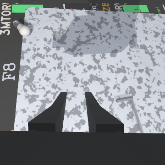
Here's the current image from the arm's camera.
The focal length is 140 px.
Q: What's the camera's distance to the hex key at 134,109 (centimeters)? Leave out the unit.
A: 24.7
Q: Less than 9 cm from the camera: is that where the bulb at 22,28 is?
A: No
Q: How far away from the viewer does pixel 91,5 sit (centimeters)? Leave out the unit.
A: 29.3
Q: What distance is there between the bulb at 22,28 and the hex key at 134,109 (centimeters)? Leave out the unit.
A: 23.1
